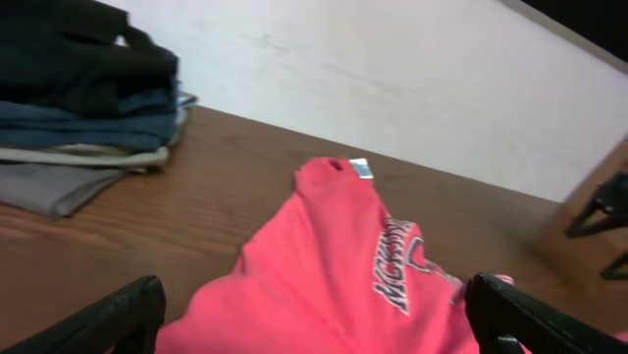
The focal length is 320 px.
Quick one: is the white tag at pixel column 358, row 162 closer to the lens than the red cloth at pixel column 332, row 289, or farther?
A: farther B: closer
A
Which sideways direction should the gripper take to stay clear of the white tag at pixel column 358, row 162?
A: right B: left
B
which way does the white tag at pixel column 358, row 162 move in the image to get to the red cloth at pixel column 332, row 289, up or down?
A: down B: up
A
